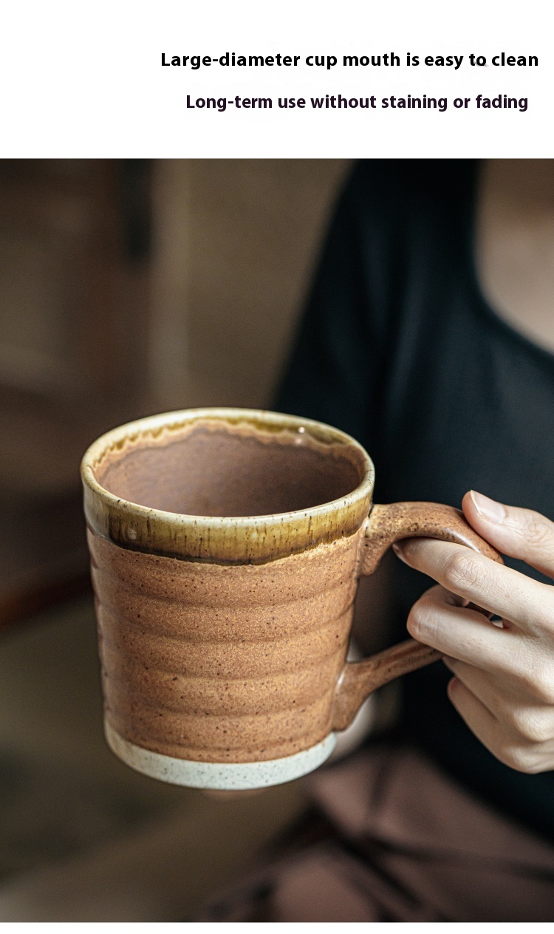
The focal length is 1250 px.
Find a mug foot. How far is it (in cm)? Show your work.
Position in the image: (219, 770)
Edge pixels: (109, 747), (320, 764)
Span in pixels = √((320 - 109)² + (764 - 747)²) = 212 px
Physical span ≈ 6.8 cm
Distance = focal length × physical span / span in pixels = 1250 × 6.8 / 212 = 40.1 cm
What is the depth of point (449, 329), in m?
0.577
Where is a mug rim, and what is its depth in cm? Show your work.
Position in the image: (223, 527)
Edge pixels: (86, 496), (369, 502)
Span in pixels = √((369 - 86)² + (502 - 496)²) = 283 px
Physical span ≈ 8.3 cm
Distance = focal length × physical span / span in pixels = 1250 × 8.3 / 283 = 36.7 cm
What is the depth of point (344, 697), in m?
0.418
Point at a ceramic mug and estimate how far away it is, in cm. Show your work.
Position in the image: (238, 590)
Edge pixels: (221, 786), (252, 411)
Span in pixels = √((252 - 221)² + (786 - 411)²) = 376 px
Physical span ≈ 11.8 cm
Distance = focal length × physical span / span in pixels = 1250 × 11.8 / 376 = 39.2 cm
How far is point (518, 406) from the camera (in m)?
0.540
